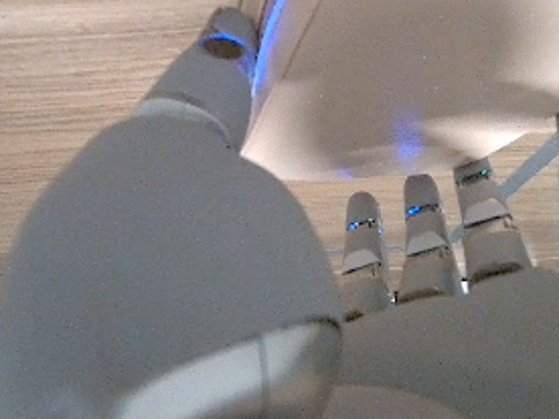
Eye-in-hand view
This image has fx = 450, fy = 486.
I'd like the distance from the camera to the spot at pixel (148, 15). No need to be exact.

approximately 6 in

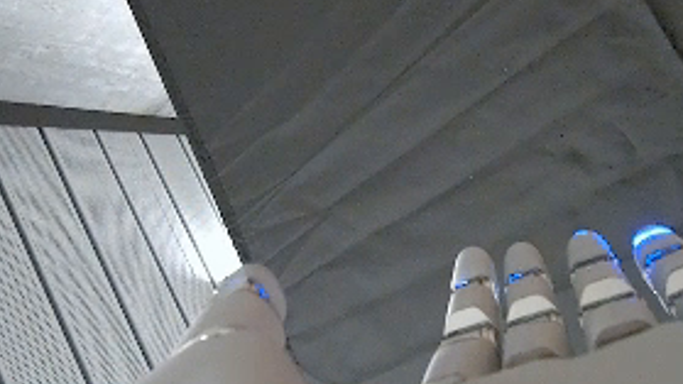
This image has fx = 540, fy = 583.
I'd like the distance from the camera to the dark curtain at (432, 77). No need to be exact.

approximately 33 in

